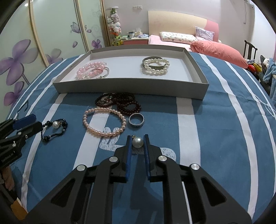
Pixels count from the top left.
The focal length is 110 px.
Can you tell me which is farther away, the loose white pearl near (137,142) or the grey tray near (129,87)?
grey tray

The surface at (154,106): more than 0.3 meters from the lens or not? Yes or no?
no

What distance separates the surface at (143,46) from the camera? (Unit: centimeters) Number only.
28.6

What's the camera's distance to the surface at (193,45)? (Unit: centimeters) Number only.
106.5

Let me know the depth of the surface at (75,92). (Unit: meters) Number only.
0.198

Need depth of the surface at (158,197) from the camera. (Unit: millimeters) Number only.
83

